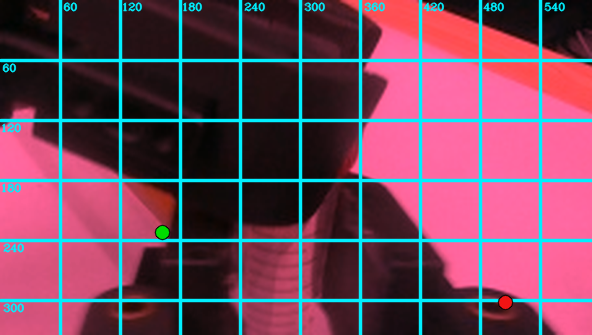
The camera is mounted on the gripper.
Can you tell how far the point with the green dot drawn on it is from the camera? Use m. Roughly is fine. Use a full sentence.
The point with the green dot drawn on it appears at a camera distance of 0.29 meters.
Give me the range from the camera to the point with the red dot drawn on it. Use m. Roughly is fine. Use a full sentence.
The point with the red dot drawn on it has a depth from the camera of 0.09 meters.
